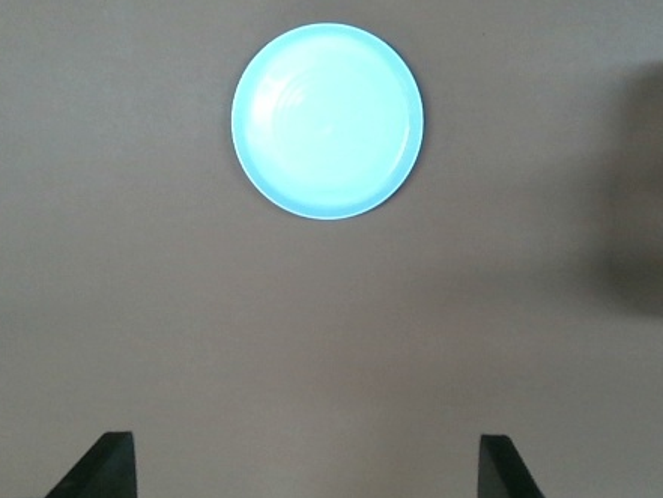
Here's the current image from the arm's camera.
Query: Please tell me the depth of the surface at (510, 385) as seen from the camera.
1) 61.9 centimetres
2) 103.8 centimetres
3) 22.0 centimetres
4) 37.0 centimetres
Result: 1
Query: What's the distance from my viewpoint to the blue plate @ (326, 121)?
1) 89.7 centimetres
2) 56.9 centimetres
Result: 2
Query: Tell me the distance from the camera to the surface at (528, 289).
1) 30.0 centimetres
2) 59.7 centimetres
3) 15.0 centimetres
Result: 2
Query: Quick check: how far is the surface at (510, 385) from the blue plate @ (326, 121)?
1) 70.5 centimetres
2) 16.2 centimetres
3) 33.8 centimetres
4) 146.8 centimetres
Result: 3
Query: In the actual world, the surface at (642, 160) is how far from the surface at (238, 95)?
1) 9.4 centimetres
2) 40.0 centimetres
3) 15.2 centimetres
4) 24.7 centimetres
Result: 2
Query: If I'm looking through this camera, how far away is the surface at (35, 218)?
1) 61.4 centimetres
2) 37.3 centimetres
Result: 1
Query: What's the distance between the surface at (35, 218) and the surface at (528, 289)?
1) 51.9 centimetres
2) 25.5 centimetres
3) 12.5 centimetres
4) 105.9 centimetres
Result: 1
